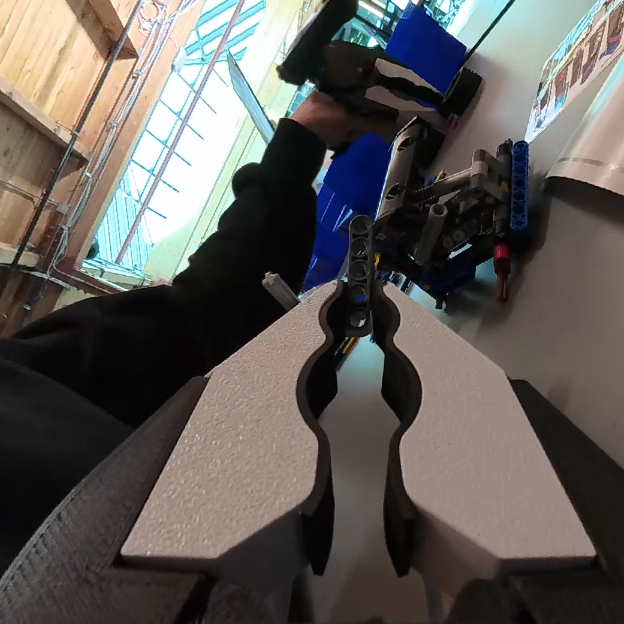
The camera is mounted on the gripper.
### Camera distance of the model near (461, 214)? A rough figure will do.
23 centimetres

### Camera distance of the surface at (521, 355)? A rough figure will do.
18 centimetres

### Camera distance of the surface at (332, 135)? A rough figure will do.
56 centimetres

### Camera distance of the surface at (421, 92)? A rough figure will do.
55 centimetres

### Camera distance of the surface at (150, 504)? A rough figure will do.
7 centimetres

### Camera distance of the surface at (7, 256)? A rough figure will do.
468 centimetres

